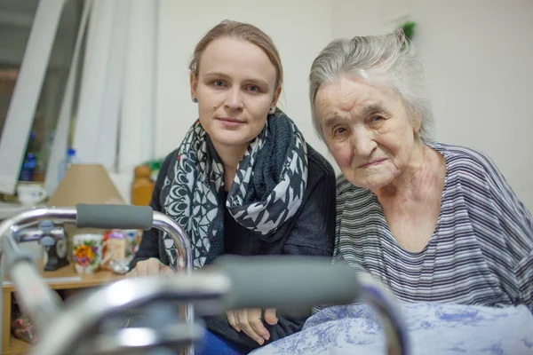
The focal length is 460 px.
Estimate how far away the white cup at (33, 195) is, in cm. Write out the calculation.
Endpoints: (16, 193), (47, 193)
Physical size ≈ 13.2 cm
Size in pixels = 47 − 16 = 31 px
Distance = focal length × physical size ÷ size in pixels = 460 × 13.2 ÷ 31 = 195.9 cm
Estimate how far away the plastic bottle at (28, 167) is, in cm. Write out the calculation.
Endpoints: (32, 152), (24, 181)
Physical size ≈ 13.4 cm
Size in pixels = √((32 − 24)² + (181 − 152)²) = 30 px
Distance = focal length × physical size ÷ size in pixels = 460 × 13.4 ÷ 30 = 205.5 cm
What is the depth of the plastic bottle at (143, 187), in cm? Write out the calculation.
Endpoints: (145, 164), (140, 205)
Physical size ≈ 18.5 cm
Size in pixels = √((145 − 140)² + (205 − 164)²) = 41 px
Distance = focal length × physical size ÷ size in pixels = 460 × 18.5 ÷ 41 = 207.6 cm
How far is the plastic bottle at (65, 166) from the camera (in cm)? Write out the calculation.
Endpoints: (75, 149), (57, 181)
Physical size ≈ 16.7 cm
Size in pixels = √((75 − 57)² + (181 − 149)²) = 37 px
Distance = focal length × physical size ÷ size in pixels = 460 × 16.7 ÷ 37 = 207.6 cm
